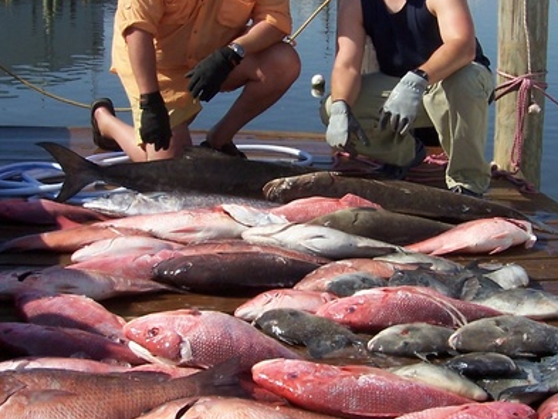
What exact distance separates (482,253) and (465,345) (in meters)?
1.27

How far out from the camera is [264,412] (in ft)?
8.53

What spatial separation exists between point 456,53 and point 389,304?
2169 mm

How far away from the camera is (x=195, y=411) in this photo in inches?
102

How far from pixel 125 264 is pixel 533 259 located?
75.9 inches

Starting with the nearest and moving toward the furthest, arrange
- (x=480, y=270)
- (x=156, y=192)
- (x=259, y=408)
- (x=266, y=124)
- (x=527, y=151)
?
(x=259, y=408)
(x=480, y=270)
(x=156, y=192)
(x=527, y=151)
(x=266, y=124)

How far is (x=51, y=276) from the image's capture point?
3.59 meters

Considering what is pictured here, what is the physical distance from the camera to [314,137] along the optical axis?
23.9 ft

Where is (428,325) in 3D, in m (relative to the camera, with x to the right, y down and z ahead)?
(0.53, 0.41, 3.29)

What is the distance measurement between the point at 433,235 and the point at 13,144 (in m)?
3.60

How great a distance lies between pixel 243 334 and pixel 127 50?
285cm

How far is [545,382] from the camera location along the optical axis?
2926mm

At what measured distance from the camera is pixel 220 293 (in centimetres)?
376

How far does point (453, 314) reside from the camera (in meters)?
3.42

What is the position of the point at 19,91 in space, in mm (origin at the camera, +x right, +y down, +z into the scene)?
(-4907, -2234, 17750)

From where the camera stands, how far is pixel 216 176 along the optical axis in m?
4.92

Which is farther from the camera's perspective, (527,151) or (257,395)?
(527,151)

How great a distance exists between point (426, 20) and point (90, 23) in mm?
25473

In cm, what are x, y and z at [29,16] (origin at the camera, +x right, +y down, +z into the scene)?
(-810, -627, 3035)

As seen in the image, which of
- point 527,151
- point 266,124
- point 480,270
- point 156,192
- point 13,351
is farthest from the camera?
point 266,124

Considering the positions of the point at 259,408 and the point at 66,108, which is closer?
the point at 259,408

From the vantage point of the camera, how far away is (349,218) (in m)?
4.40

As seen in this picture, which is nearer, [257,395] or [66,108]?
[257,395]
